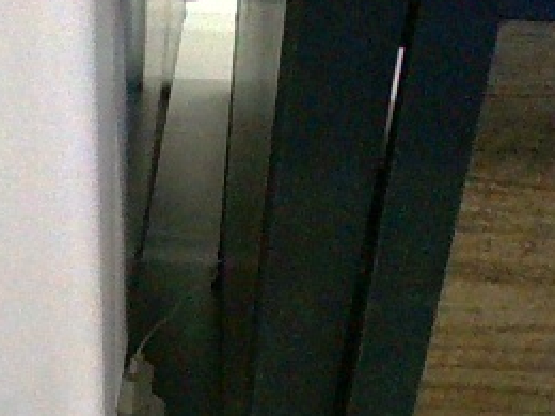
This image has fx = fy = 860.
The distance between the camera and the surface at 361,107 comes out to 330 millimeters.
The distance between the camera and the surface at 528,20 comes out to 320 millimeters.
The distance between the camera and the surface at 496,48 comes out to 330 millimeters.
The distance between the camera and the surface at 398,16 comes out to 315 millimeters.
